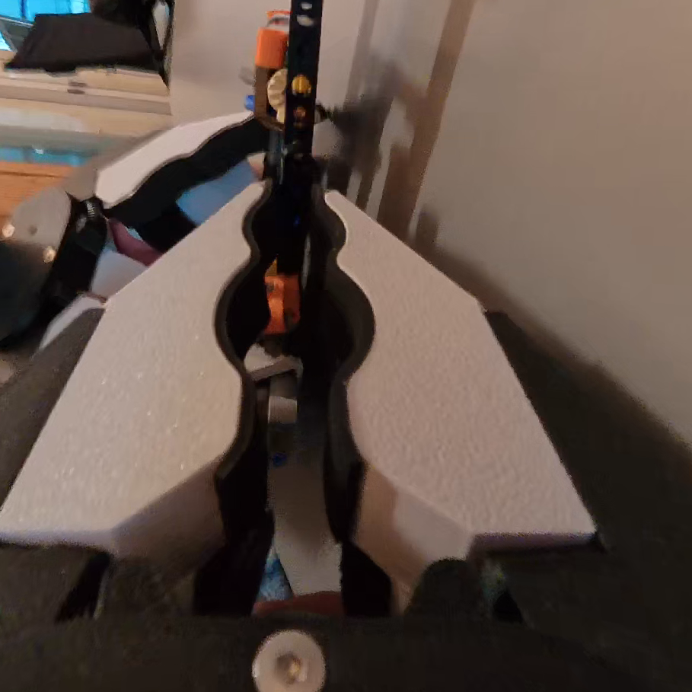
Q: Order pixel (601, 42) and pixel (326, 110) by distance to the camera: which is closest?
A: pixel (601, 42)
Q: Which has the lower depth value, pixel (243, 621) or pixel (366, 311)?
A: pixel (243, 621)
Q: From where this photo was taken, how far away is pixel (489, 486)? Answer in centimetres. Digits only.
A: 7.3
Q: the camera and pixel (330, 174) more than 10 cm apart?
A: Yes.
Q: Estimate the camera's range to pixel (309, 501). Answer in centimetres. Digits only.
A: 23.2
